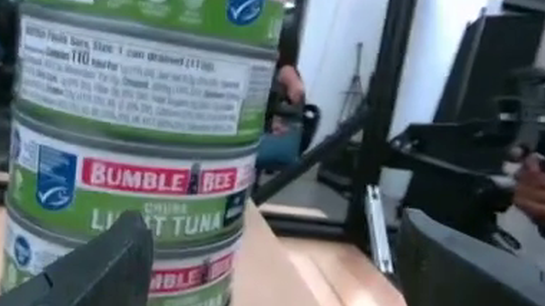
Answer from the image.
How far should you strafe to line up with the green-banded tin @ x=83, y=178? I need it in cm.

5.6 left

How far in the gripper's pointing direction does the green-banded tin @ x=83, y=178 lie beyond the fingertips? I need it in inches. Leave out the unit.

1.4

